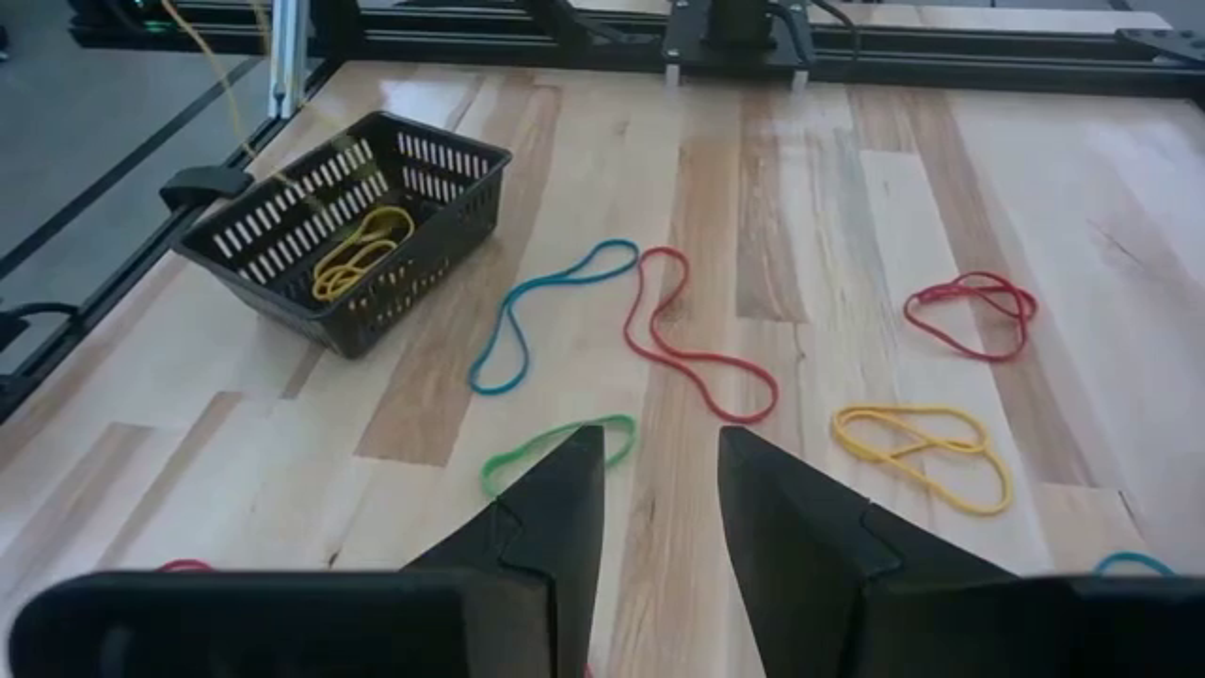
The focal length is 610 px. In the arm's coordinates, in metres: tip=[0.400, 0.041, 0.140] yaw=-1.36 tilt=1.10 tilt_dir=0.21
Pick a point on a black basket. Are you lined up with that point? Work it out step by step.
Black basket: pixel (400, 162)
Spot straight below the gripper: (632, 677)
Gap right in the image ≈ -0.149 m
Gap up in the image ≈ 0.300 m
Image right, in the arm's axes = (cos(yaw), sin(yaw)) = (cos(-1.36), sin(-1.36)) = (0.209, -0.978)
Image up, in the arm's axes = (-sin(yaw), cos(yaw)) = (0.978, 0.209)
Move = gap right * image right + gap up * image up = -0.149 * (0.209, -0.978) + 0.300 * (0.978, 0.209) = (0.262, 0.208) m
New position = tip + move = (0.400, 0.041) + (0.262, 0.208) = (0.662, 0.249) m
Length of the move = sqrt(0.262^2 + 0.208^2) = 0.335 m
Lined up (within 0.02 m)? 0.335 >= 0.02, so no
